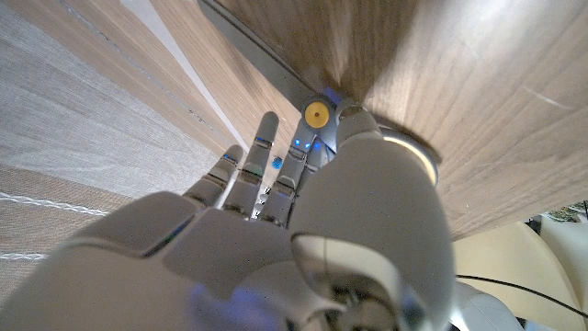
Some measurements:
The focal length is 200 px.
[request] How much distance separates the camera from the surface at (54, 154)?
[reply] 42.7 cm
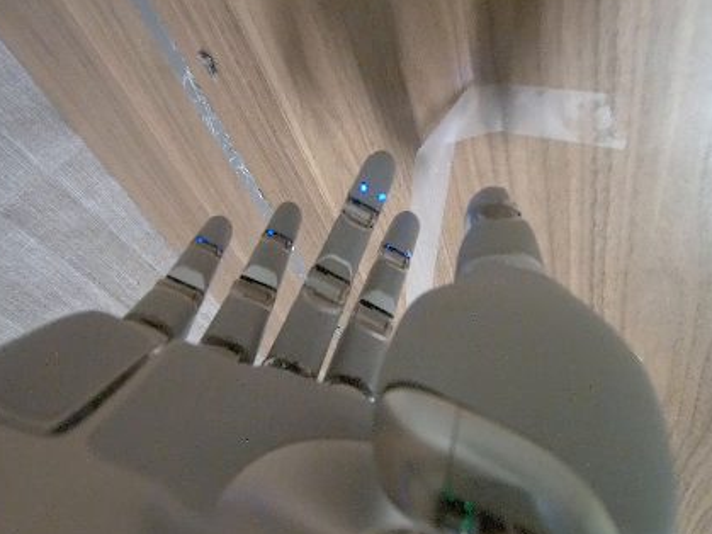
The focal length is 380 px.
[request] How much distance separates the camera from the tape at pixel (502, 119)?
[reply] 16.3 cm
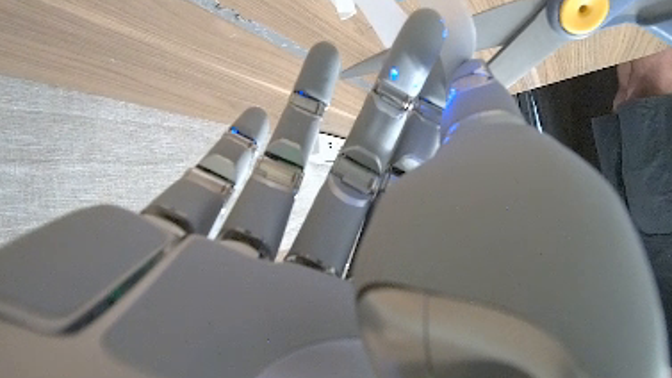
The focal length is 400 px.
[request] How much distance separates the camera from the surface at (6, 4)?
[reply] 36.0 cm
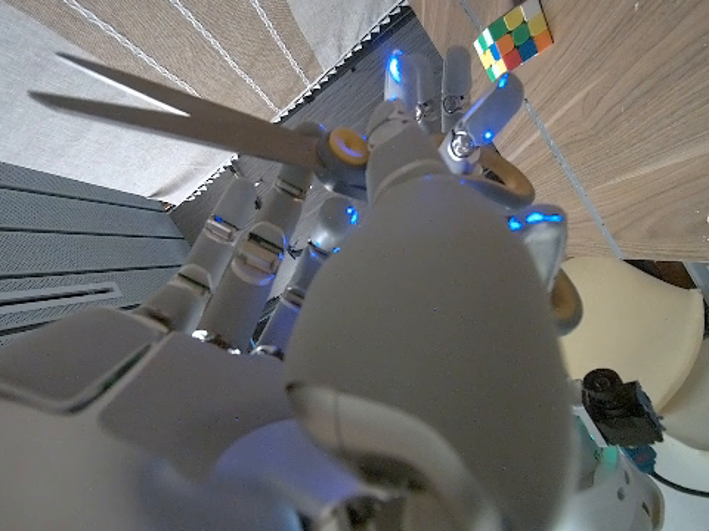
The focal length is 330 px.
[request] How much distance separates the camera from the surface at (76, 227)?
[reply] 144.6 cm
